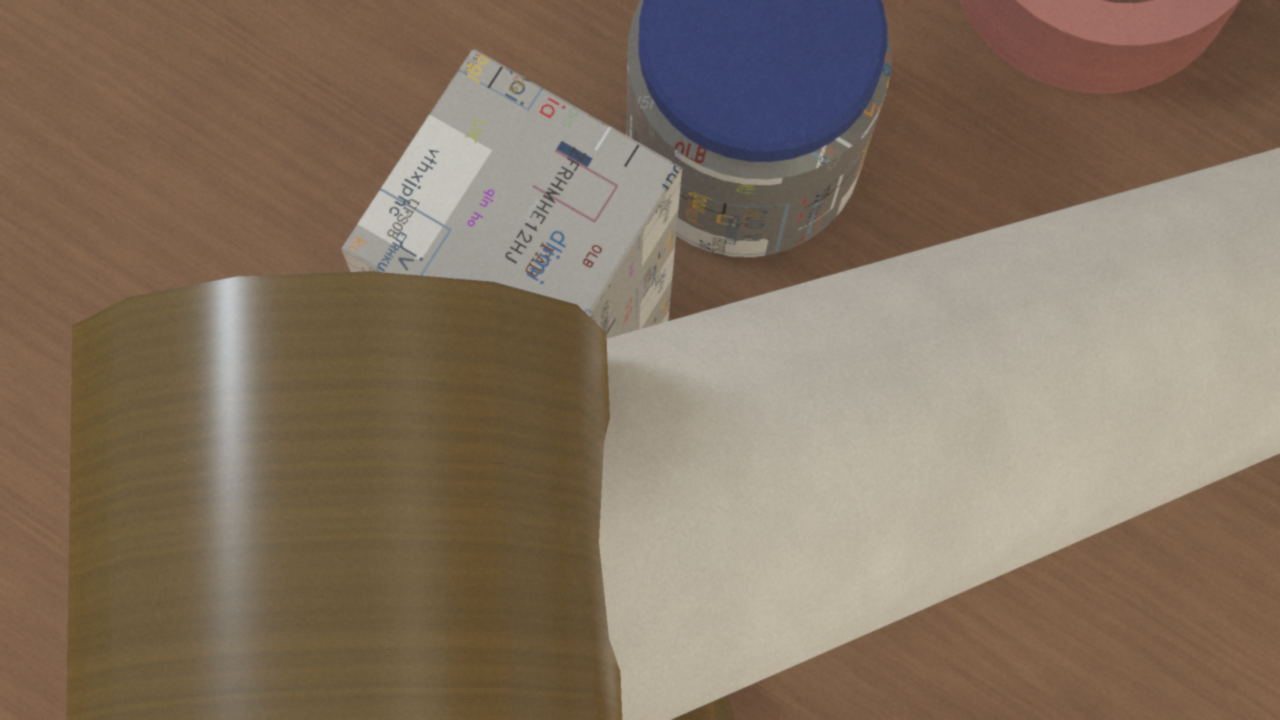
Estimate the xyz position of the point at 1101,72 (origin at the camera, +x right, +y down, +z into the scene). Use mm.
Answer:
(165, -103, 816)

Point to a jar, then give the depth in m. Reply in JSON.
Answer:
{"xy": [758, 111], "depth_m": 0.713}

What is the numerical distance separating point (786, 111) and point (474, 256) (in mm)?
132

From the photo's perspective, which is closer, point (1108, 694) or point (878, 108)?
point (878, 108)

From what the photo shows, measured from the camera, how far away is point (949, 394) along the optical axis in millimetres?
460

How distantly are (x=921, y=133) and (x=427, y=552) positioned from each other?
19.69 inches

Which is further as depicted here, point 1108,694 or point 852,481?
point 1108,694

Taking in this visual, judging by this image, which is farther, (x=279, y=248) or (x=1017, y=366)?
(x=279, y=248)

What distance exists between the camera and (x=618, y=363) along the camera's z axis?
0.431 meters

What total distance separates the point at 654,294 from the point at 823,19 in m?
0.102

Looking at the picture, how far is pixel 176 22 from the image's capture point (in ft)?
2.754

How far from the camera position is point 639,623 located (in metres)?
0.402

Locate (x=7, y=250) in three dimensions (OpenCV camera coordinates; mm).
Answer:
(-226, -39, 818)

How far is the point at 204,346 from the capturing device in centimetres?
37.2

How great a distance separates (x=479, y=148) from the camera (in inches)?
25.10

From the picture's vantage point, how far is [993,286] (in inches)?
19.22

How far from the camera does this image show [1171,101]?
83.6 cm

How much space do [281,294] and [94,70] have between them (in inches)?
19.45
